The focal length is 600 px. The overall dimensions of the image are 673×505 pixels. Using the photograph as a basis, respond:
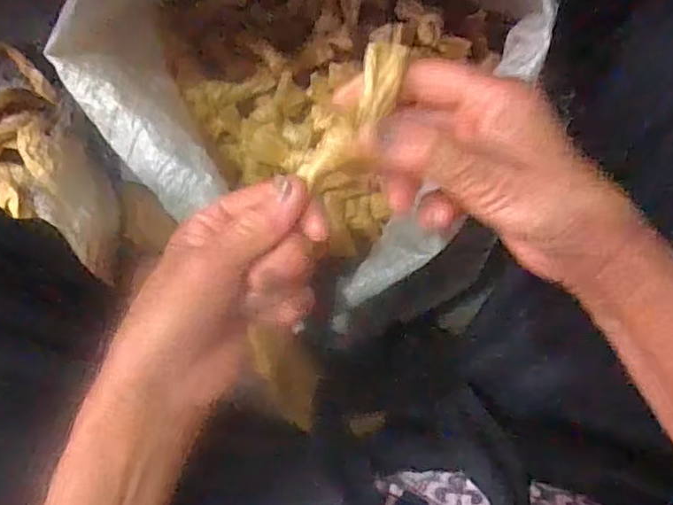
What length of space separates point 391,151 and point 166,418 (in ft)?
0.485

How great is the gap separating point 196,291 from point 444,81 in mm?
140

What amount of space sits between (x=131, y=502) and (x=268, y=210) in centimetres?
13.8

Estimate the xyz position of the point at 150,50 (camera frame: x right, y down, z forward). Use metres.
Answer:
(-0.136, -0.147, 0.437)

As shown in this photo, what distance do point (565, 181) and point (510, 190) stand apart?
0.021 metres

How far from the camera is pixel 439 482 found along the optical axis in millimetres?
277

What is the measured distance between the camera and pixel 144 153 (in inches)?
14.52

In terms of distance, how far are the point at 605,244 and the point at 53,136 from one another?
19.33 inches

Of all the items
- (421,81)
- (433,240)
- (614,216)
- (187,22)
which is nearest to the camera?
(614,216)

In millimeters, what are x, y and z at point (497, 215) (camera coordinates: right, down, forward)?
(66, -15, 245)

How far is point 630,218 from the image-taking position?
237 mm

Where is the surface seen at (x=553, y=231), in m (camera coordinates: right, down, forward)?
(0.087, -0.008, 0.239)

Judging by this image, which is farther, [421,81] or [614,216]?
[421,81]

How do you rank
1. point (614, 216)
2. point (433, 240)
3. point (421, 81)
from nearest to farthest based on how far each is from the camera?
point (614, 216) → point (421, 81) → point (433, 240)

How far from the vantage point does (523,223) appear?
241mm

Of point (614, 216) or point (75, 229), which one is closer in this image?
point (614, 216)

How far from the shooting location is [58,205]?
547 mm

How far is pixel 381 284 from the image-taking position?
340 millimetres

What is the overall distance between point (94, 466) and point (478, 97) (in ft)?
0.730

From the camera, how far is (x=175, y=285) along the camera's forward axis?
0.253m

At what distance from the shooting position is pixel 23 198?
1.806ft

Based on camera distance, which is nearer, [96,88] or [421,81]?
[421,81]

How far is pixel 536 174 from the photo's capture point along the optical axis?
0.778ft
